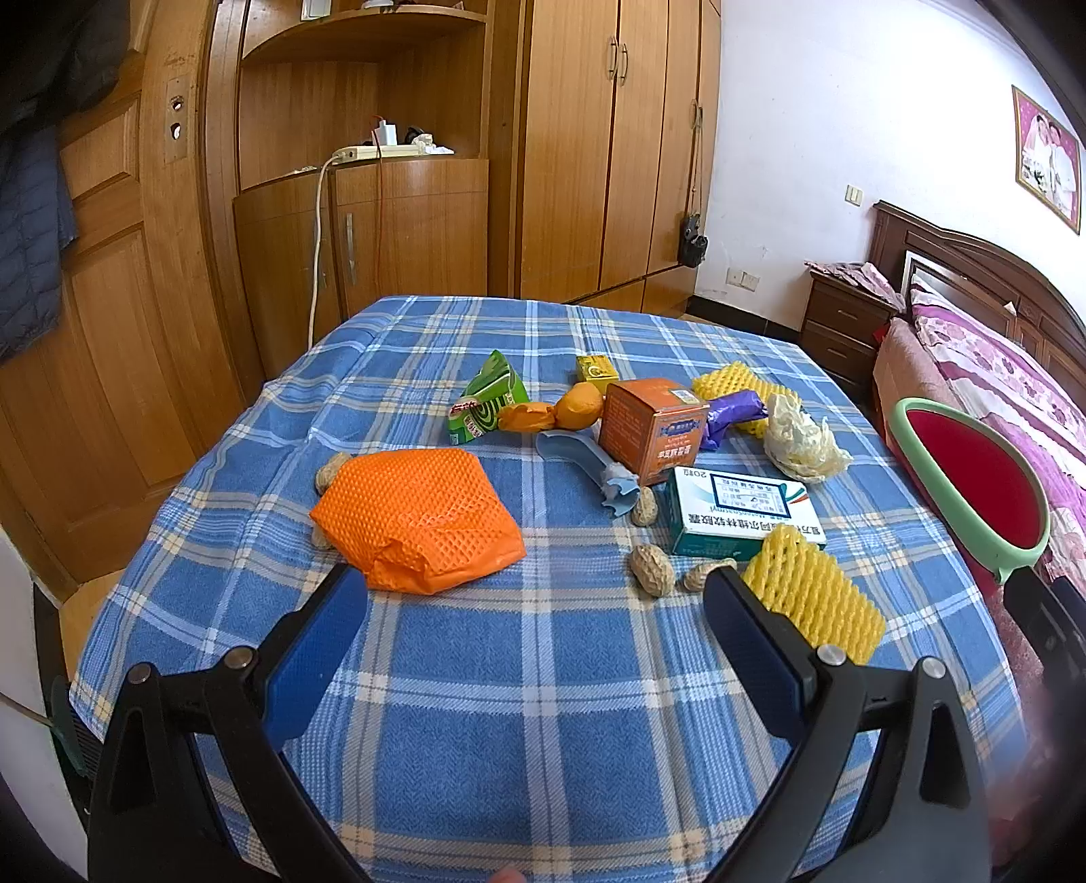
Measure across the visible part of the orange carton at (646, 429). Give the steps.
True size ≈ 5.8 cm
Endpoints: (602, 419), (699, 442)
Apparent size = √((699 − 602)² + (442 − 419)²) = 100 px
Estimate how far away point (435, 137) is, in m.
0.79
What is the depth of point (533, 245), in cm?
90.9
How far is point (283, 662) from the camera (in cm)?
6.2
